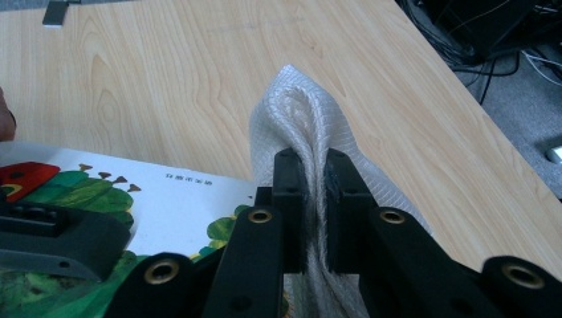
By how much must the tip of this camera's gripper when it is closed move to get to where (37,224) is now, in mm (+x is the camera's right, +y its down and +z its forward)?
(-110, 21, 7)

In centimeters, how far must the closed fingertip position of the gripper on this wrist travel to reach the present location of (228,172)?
20.0

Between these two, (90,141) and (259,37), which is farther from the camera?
(259,37)

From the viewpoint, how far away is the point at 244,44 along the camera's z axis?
396 millimetres

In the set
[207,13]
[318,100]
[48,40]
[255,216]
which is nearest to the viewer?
[255,216]

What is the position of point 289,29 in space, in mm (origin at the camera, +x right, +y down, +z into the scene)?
(14, -191, 425)

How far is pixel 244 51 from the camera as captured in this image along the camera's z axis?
0.39 metres

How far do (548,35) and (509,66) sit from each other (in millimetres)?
220

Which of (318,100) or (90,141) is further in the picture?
(90,141)

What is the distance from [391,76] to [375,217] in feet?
1.28

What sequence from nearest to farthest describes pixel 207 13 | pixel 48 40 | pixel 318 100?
1. pixel 318 100
2. pixel 48 40
3. pixel 207 13

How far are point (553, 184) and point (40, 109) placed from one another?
1591mm

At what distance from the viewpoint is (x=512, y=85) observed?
1.40m

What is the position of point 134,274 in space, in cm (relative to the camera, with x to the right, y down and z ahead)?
(-2.9, 2.3, 5.6)

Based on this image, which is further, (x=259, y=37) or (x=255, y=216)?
(x=259, y=37)

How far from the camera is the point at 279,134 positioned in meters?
0.12

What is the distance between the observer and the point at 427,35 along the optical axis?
1.39 m

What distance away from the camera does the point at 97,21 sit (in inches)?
14.68

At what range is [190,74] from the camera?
35.6cm

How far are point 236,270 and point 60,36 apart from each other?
433 millimetres

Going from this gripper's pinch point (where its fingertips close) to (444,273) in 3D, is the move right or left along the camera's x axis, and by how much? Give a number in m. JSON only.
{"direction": "right", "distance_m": 0.022}

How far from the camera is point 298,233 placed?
0.259 feet

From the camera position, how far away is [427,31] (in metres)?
1.40

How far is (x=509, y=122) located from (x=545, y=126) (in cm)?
18.1

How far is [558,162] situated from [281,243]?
161.1cm

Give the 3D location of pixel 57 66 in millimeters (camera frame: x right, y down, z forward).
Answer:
(-258, -106, 331)

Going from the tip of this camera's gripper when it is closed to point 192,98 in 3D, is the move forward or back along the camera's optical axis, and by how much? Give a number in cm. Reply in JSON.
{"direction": "forward", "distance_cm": 22.8}
